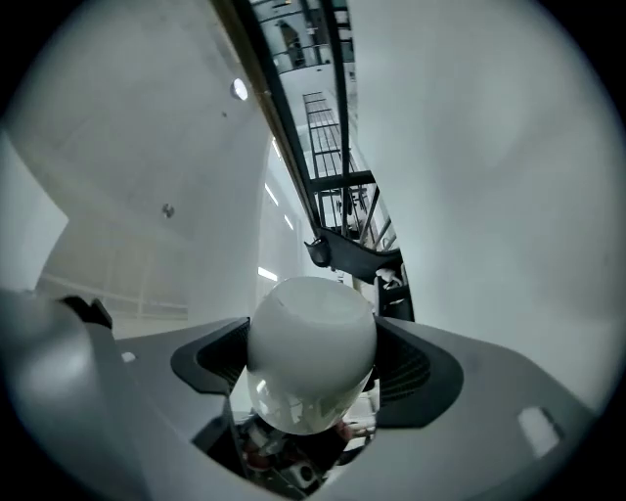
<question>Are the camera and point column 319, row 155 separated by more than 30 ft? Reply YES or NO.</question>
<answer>NO</answer>
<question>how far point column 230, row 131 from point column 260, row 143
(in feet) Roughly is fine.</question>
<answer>3 ft</answer>
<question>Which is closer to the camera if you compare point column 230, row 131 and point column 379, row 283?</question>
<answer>Point column 379, row 283</answer>
